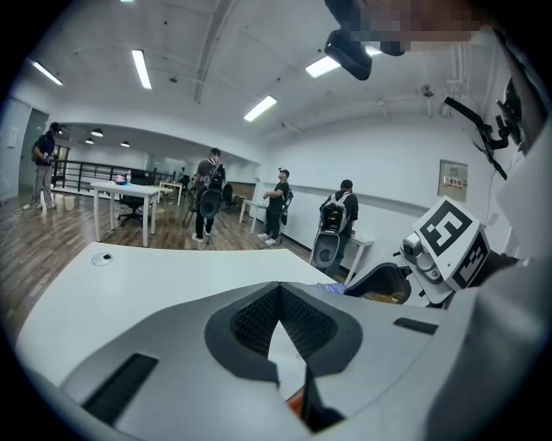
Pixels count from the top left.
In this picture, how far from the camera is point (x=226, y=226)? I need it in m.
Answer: approx. 3.119 m
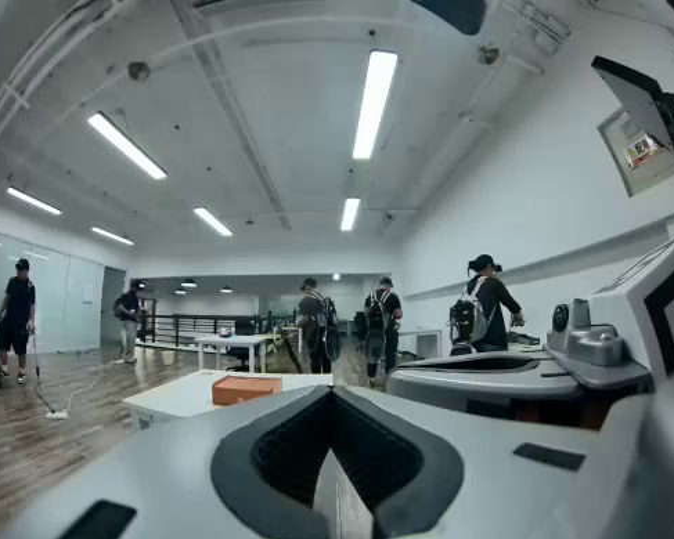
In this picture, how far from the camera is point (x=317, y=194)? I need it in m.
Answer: approx. 3.936 m
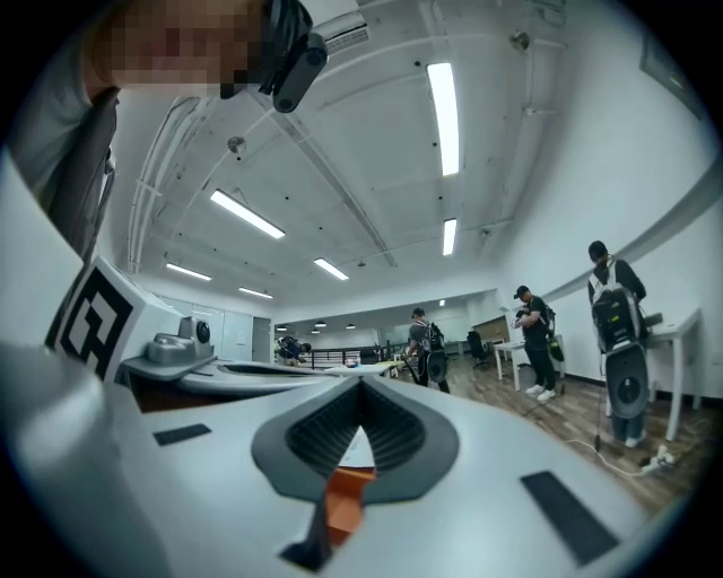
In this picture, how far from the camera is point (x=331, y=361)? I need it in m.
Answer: approx. 5.164 m
